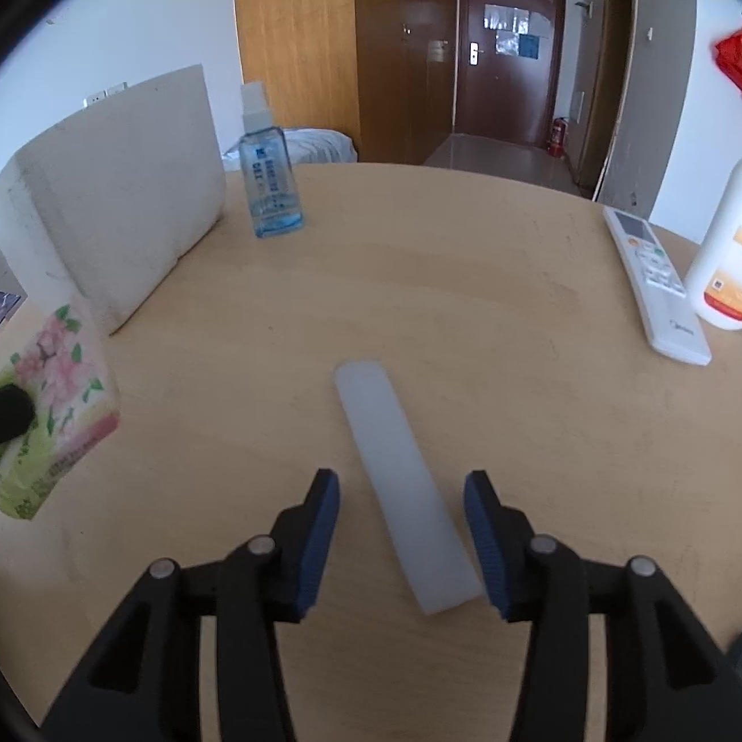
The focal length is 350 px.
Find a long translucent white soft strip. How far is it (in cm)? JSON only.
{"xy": [436, 565], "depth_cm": 11.0}
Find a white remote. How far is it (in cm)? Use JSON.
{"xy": [668, 318], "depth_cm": 16.2}
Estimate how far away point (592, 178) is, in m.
2.059
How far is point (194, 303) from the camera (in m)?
0.200
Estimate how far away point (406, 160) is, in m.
1.912
